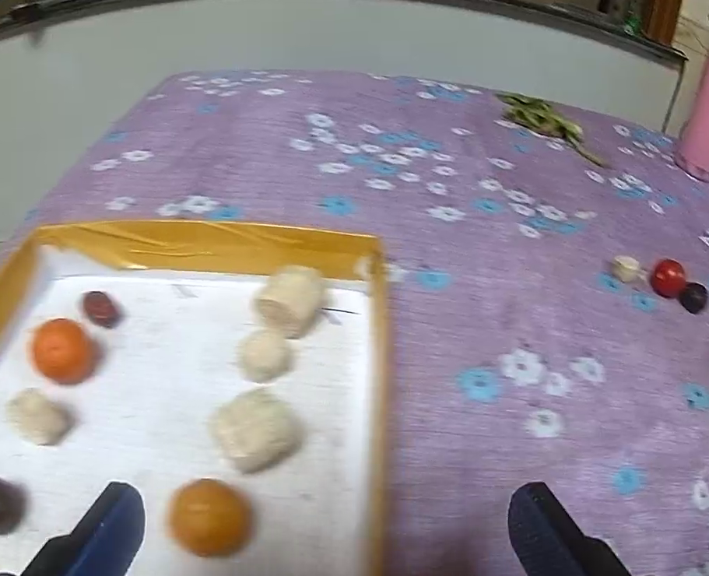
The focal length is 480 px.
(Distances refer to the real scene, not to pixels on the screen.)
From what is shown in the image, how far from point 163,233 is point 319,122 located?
0.25 m

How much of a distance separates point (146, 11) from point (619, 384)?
52.61 inches

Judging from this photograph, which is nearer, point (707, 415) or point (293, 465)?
point (293, 465)

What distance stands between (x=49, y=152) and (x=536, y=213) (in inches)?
58.92

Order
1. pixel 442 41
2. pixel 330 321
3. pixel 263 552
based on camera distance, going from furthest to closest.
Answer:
pixel 442 41
pixel 330 321
pixel 263 552

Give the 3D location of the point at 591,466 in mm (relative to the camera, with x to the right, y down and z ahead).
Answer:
(122, 86, 209)

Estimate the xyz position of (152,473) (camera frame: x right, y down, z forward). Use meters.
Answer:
(-0.091, 0.082, 0.189)

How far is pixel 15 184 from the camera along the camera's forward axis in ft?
4.42

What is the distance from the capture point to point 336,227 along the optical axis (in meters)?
0.34

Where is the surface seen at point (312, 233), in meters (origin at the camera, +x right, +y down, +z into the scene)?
(-0.023, -0.031, 0.268)

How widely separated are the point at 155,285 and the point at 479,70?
118.1 cm

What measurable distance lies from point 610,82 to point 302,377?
4.540 feet

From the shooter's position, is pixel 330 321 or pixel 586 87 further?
pixel 586 87

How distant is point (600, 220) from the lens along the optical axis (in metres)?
0.39

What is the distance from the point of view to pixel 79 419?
205 mm

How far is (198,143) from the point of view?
429 millimetres

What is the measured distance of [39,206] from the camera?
34.4 centimetres

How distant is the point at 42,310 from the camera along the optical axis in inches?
10.21

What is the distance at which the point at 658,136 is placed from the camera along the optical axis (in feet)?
2.06

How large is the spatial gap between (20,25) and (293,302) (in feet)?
4.72

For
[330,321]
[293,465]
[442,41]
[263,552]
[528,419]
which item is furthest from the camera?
[442,41]

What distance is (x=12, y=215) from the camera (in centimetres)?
142.6
